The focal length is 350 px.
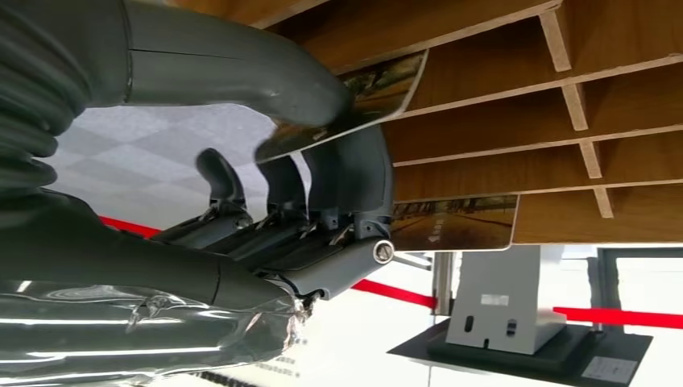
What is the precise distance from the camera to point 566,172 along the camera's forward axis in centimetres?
12.6

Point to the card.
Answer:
[359, 101]
